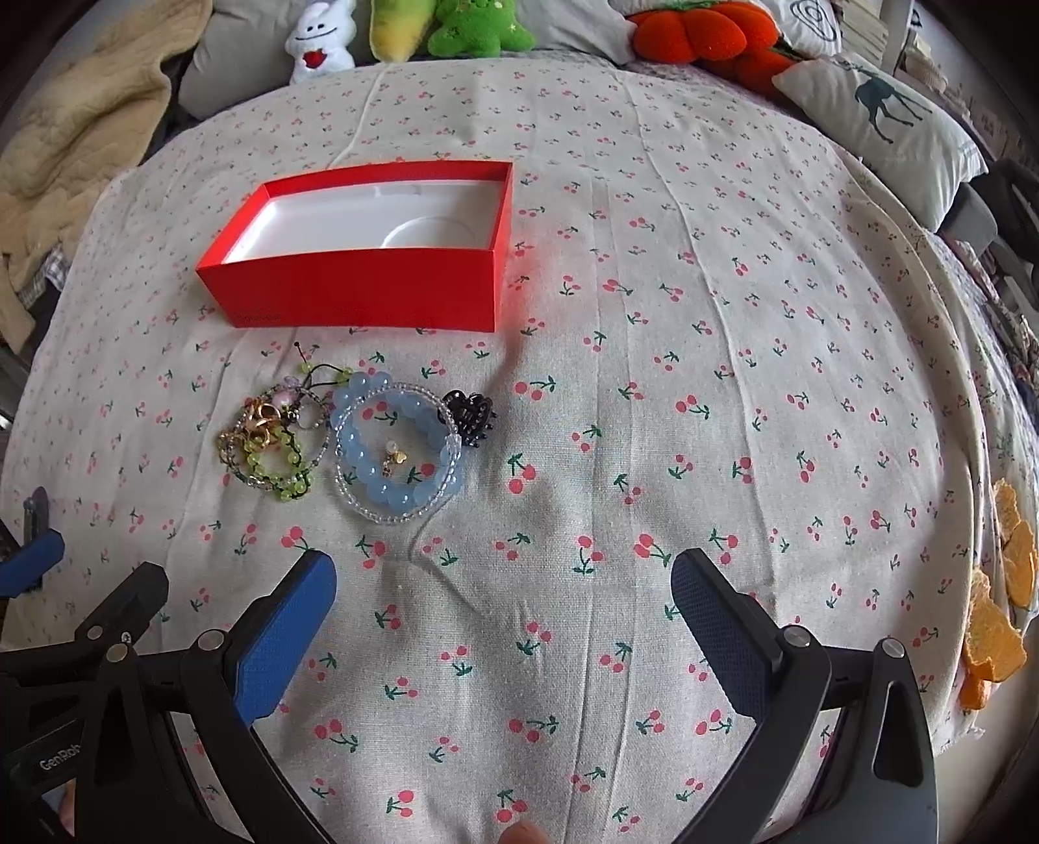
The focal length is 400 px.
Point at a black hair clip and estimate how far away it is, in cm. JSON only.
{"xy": [474, 411], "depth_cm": 17.3}
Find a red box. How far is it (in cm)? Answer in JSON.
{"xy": [276, 265], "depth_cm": 16.6}
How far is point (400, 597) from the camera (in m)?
0.145
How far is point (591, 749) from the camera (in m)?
0.115
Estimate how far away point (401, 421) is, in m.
0.185
